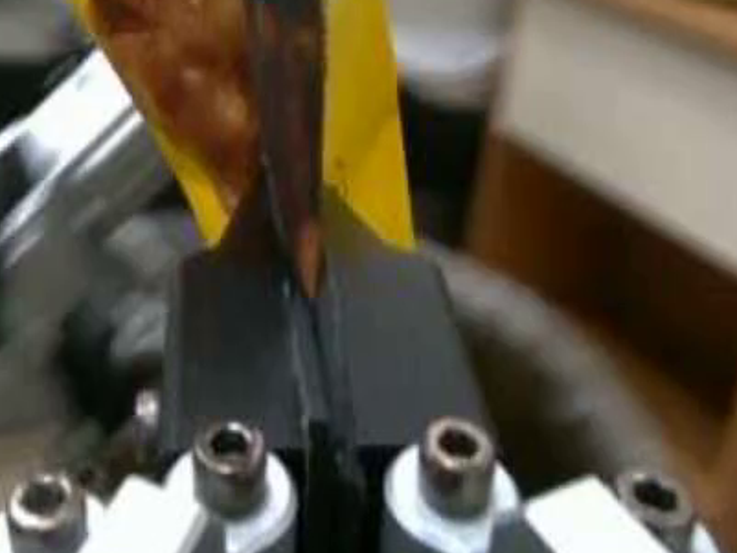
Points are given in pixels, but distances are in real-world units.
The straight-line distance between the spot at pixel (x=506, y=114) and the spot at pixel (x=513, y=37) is 70mm.
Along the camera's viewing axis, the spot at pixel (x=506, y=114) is 1134mm out.
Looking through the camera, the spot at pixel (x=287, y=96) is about 119mm away.
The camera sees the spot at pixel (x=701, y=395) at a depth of 1143mm.
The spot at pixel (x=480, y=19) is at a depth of 1111mm.
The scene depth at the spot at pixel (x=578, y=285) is 1309mm.
